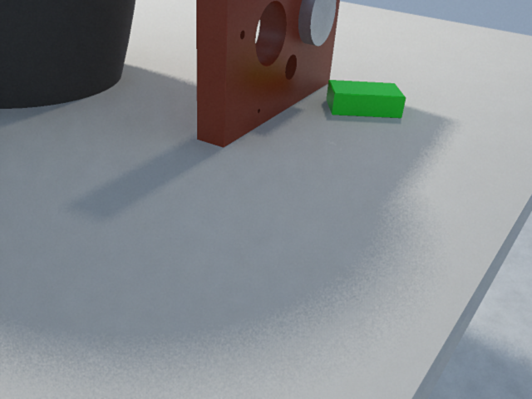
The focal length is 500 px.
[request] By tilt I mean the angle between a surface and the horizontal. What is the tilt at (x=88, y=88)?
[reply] Around 74 degrees.
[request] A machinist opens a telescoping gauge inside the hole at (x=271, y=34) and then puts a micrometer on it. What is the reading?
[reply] Around 0.048m.
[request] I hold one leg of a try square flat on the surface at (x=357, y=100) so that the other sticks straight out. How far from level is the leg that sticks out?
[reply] Around 0 degrees.
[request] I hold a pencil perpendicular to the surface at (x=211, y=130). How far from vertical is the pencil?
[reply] Around 90 degrees.
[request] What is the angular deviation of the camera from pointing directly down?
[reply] Around 59 degrees.
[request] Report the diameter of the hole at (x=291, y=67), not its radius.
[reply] Around 0.021m.
